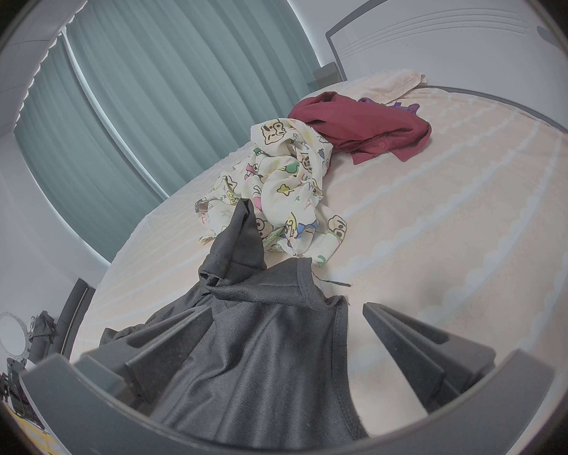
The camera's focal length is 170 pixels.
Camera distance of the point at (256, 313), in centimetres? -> It's 14.8 cm away.
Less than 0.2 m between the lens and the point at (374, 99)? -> No
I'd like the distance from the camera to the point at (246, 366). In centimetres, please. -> 11.7 cm from the camera.
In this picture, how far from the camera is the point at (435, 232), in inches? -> Around 5.2 in.
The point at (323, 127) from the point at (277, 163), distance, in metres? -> My estimate is 0.102 m.
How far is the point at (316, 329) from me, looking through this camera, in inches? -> 5.0 in, roughly.
